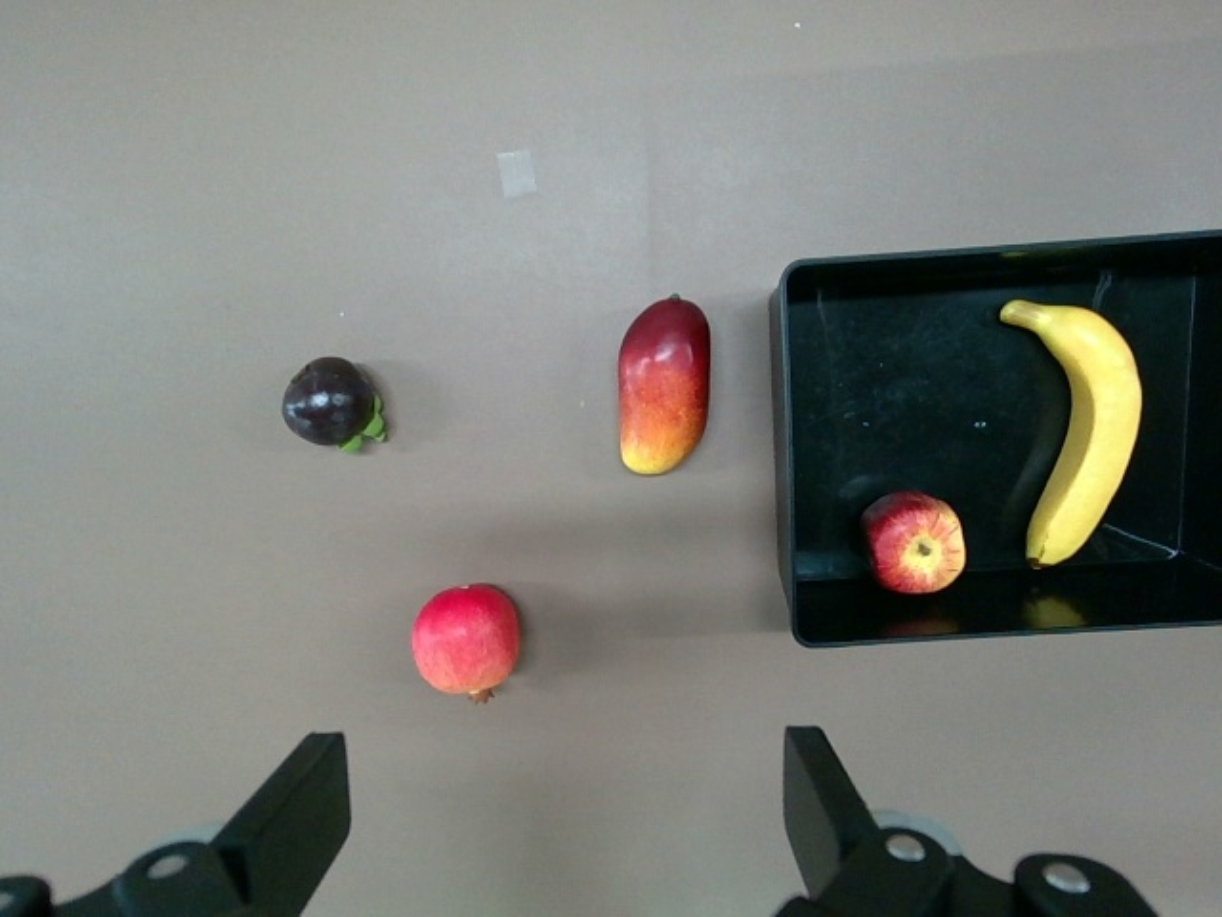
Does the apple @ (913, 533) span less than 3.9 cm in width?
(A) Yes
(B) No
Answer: B
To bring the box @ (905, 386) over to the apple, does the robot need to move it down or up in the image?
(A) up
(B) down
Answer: B
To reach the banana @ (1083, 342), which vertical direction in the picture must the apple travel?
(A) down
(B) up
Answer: B
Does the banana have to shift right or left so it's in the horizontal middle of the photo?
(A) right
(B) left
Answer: B
